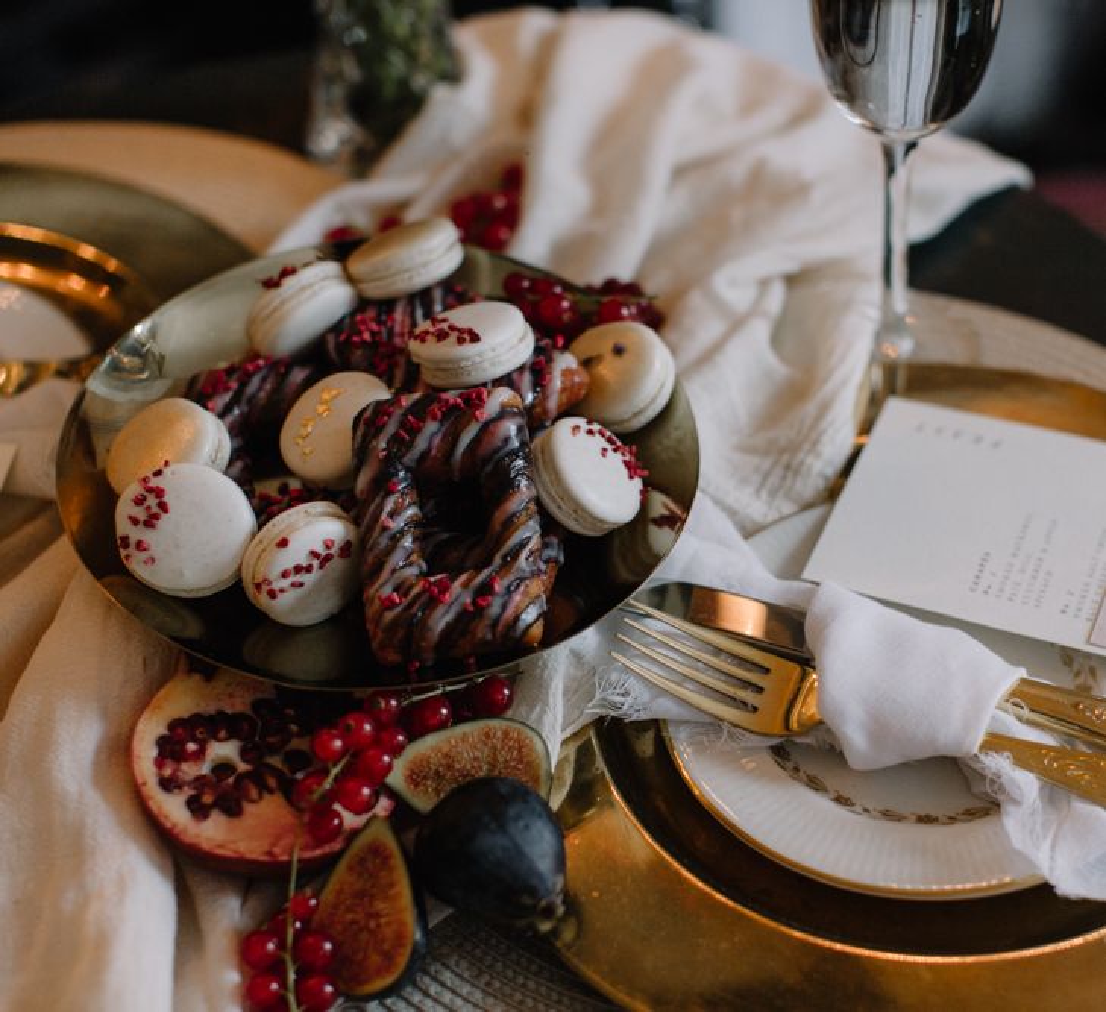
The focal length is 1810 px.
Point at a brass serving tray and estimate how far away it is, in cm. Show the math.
Pixel: (343, 634)
Opposite edges: (61, 448), (653, 566)
Size in pixels = √((653 − 61)² + (566 − 448)²) = 604 px
Physical size ≈ 21.5 cm
Depth = focal length × physical size ÷ size in pixels = 1810 × 21.5 ÷ 604 = 64.4 cm
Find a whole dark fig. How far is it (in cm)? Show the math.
Pixel: (495, 853)
Opposite edges: (434, 806), (563, 911)
Size in pixels = √((563 − 434)² + (911 − 806)²) = 166 px
Physical size ≈ 5.0 cm
Depth = focal length × physical size ÷ size in pixels = 1810 × 5.0 ÷ 166 = 54.5 cm
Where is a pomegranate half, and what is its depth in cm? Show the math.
Pixel: (234, 770)
Opposite edges: (158, 694), (325, 861)
Size in pixels = √((325 − 158)² + (861 − 694)²) = 236 px
Physical size ≈ 7.7 cm
Depth = focal length × physical size ÷ size in pixels = 1810 × 7.7 ÷ 236 = 59.1 cm
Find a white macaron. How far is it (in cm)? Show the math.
Pixel: (184, 530)
Opposite edges: (116, 518), (249, 542)
Size in pixels = √((249 − 116)² + (542 − 518)²) = 135 px
Physical size ≈ 4.6 cm
Depth = focal length × physical size ÷ size in pixels = 1810 × 4.6 ÷ 135 = 61.7 cm
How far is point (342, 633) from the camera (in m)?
0.612
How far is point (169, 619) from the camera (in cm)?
61.4
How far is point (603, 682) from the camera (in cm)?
61.5
